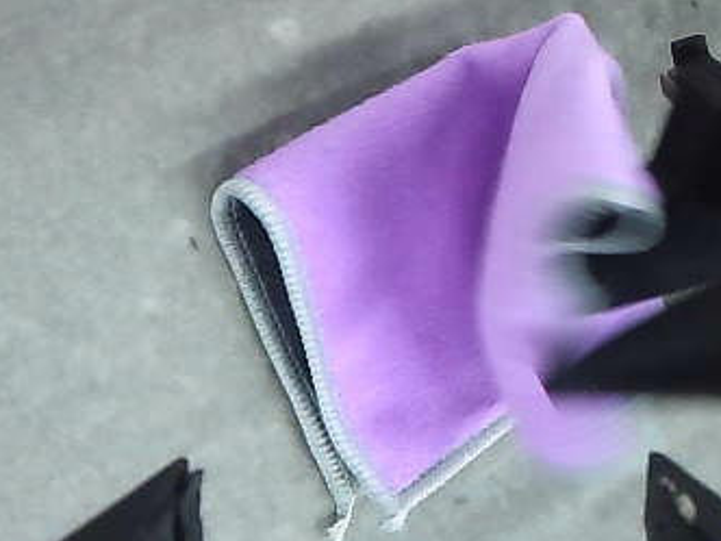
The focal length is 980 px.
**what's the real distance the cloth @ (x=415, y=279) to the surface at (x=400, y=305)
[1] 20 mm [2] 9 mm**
[2] 9 mm

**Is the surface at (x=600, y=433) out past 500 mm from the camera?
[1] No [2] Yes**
[1] No

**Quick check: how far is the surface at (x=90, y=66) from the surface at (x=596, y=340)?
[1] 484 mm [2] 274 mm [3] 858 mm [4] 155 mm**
[4] 155 mm

